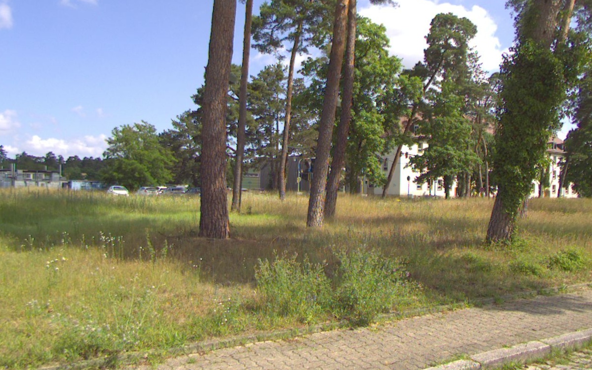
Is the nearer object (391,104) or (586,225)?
(586,225)

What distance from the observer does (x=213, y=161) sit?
10879mm

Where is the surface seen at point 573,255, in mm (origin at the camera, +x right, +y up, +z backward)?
(5119, -1250, -9133)

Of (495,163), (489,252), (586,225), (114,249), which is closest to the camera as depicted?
(114,249)

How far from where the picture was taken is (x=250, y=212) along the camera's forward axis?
2053 cm

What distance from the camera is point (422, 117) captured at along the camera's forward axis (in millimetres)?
53906

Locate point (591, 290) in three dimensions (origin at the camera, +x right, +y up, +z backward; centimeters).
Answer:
(462, -158, -774)

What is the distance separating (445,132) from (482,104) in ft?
85.7

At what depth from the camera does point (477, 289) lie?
22.8ft

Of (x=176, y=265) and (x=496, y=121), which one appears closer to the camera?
(x=176, y=265)

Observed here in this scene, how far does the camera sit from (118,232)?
1234 cm

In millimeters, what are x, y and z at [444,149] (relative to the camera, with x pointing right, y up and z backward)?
(15515, 3597, -51443)

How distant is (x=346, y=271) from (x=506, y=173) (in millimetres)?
5987

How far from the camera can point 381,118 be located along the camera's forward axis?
49.6 meters

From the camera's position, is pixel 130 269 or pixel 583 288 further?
pixel 583 288

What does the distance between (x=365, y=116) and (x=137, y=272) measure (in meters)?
42.1

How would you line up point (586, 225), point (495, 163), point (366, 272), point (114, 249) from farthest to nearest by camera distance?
point (586, 225) > point (495, 163) > point (114, 249) > point (366, 272)

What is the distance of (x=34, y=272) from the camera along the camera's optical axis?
6.83 meters

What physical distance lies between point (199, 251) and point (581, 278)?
21.7ft

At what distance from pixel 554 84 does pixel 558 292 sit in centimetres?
414

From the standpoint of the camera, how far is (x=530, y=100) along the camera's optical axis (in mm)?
9668

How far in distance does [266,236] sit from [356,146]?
3906cm

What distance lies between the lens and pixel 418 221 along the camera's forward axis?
16.2 meters
